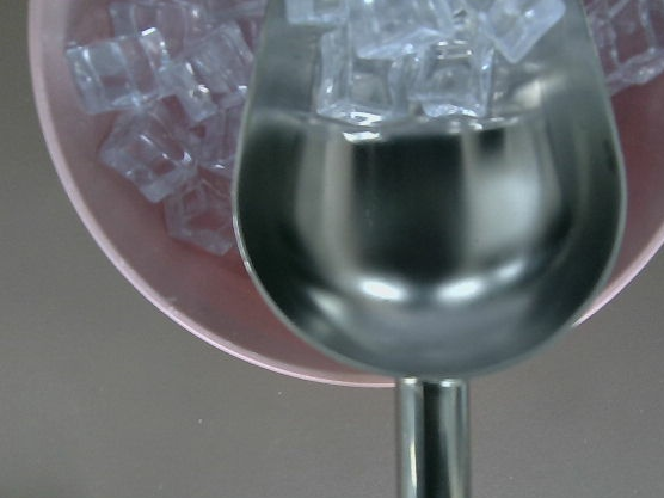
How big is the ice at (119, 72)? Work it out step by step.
True size ≈ 2.9 cm
Edges: (75, 83), (164, 63)
Size in the image = √((164 - 75)² + (83 - 63)²) = 91 px
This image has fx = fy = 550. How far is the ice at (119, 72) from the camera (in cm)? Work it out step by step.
Depth = focal length · true size / size in the image = 550 · 2.9 / 91 = 17.5 cm
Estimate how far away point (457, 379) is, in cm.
12.6
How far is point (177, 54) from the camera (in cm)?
18.7
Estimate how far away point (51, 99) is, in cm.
17.1
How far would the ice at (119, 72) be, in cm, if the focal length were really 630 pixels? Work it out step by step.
Depth = focal length · true size / size in the image = 630 · 2.9 / 91 = 20.1 cm
